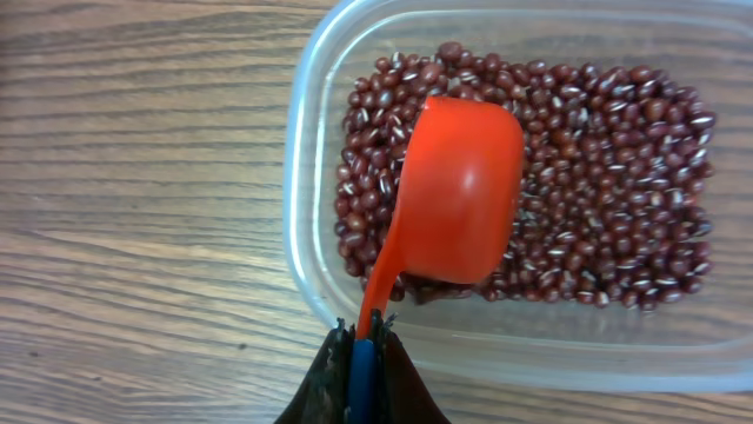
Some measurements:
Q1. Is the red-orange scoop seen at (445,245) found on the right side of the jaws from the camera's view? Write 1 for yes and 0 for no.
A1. 1

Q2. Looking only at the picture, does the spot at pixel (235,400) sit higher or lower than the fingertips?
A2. lower

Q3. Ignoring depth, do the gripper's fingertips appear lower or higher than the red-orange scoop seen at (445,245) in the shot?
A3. lower

